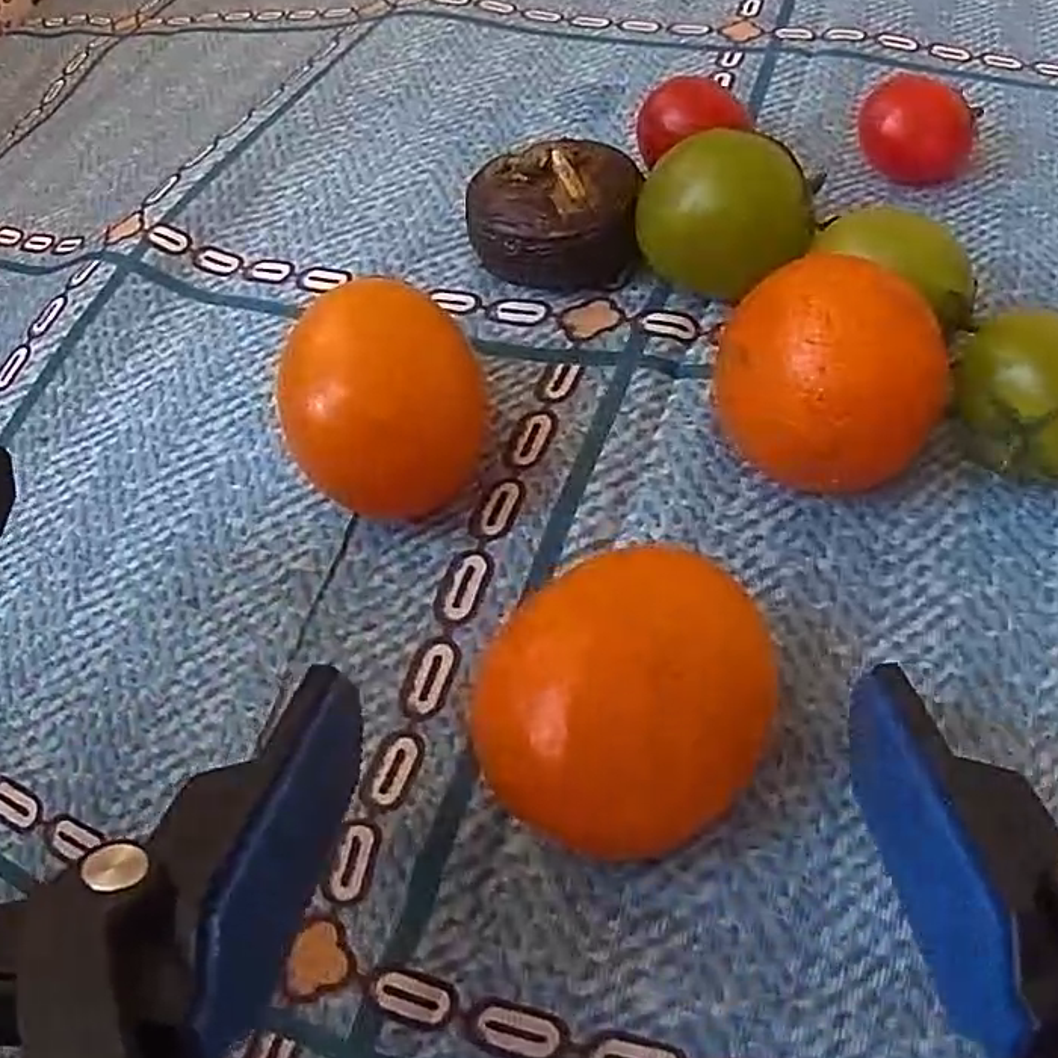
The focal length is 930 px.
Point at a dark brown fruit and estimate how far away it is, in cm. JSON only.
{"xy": [552, 204], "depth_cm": 18.0}
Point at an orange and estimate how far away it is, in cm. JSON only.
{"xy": [627, 682], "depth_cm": 10.6}
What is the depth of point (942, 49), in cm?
24.2
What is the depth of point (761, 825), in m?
0.120
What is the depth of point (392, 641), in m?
0.145
